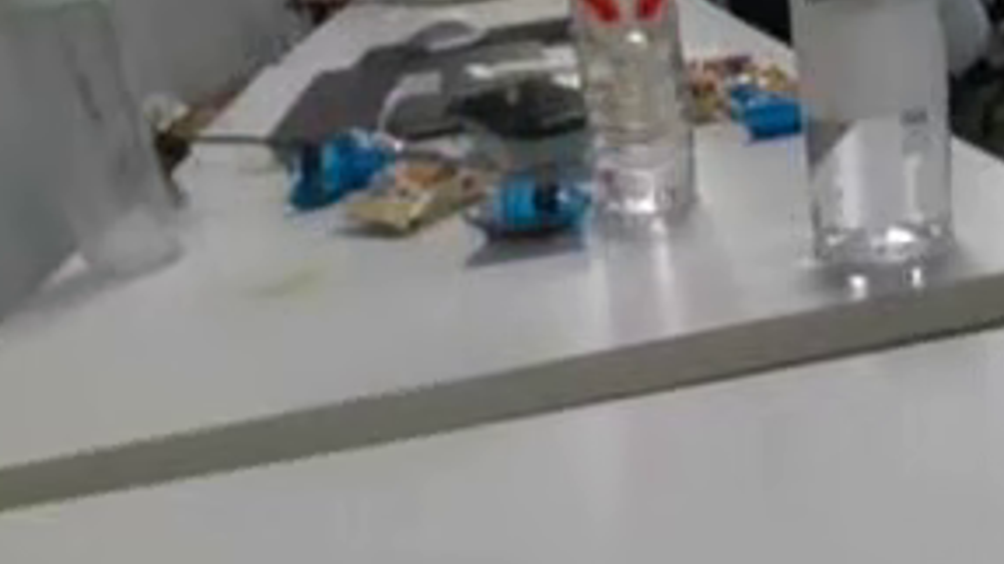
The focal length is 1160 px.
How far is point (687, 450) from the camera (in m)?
0.410
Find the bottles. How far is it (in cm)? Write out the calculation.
Location: (865, 15)
Edges: (797, 32), (940, 18)
Size in pixels = sqrt((940 - 797)**2 + (32 - 18)**2) = 144 px
Real size ~ 6.3 cm
Depth = focal length * real size / size in pixels = 1160 * 6.3 / 144 = 50.8 cm
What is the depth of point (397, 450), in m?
0.437
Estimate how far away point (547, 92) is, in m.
0.903
